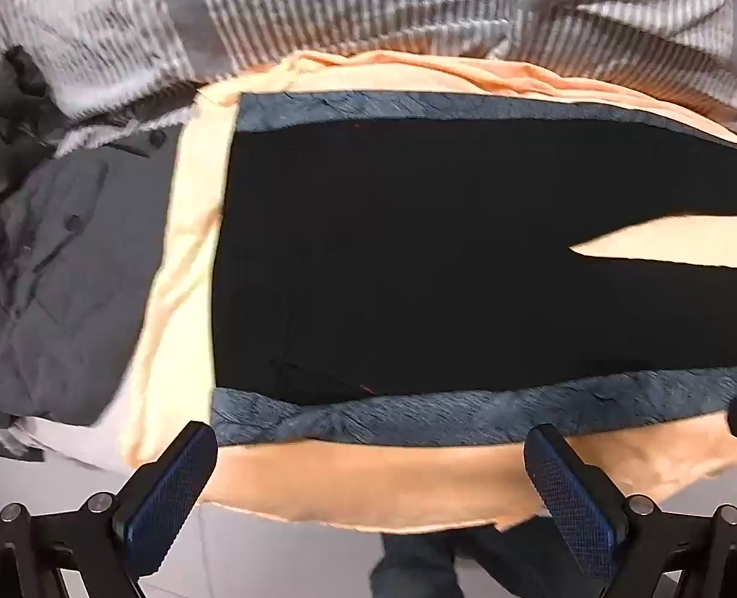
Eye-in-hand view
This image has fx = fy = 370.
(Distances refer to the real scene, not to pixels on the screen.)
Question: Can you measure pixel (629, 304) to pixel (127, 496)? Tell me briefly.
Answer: Approximately 33.9 cm.

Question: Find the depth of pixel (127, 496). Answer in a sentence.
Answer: That's 6.9 cm.

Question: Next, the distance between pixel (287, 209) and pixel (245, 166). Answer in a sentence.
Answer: My estimate is 7.4 cm.

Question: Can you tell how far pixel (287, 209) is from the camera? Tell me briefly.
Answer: Maybe 32.4 cm.

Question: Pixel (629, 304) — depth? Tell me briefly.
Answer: Roughly 25.3 cm.

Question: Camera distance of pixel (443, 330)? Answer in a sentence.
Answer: It's roughly 26.8 cm from the lens.

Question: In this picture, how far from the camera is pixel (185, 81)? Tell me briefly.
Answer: Depth: 36.2 cm.

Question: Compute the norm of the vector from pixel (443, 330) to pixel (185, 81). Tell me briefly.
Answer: About 42.3 cm.

